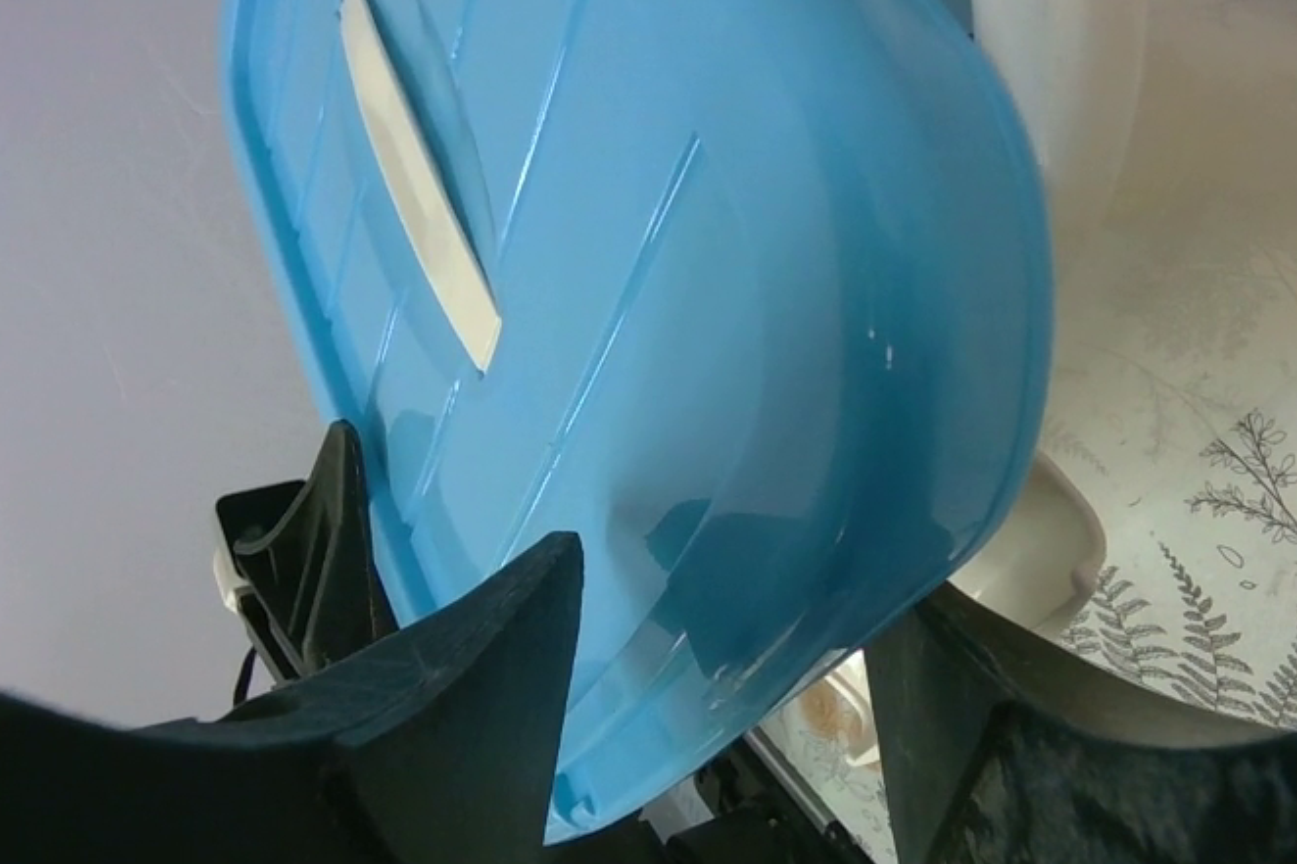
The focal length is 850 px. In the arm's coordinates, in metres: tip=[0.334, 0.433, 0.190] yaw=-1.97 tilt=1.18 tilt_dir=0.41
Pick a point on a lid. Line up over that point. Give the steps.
Lid: pixel (661, 253)
Spot straight below the gripper: (718, 552)
Gap right in the picture ≈ 0.005 m, after correcting for the viewing angle (in raw pixels, the point is left of the landing spot)
Gap up in the picture ≈ 0.051 m
Picture right, in the arm's axes = (cos(yaw), sin(yaw)) = (cos(-1.97), sin(-1.97)) = (-0.389, -0.921)
Picture up, in the arm's axes = (-sin(yaw), cos(yaw)) = (0.921, -0.389)
Move = gap right × picture right + gap up × picture up = 0.005 × (-0.389, -0.921) + 0.051 × (0.921, -0.389) = (0.045, -0.024) m
Target = tip + move = (0.334, 0.433) + (0.045, -0.024) = (0.379, 0.409) m
Length of the move = √(0.045² + (-0.024)²) = 0.051 m
Lined up to begin with (within 0.02 m)? 0.051 ≥ 0.02, so no
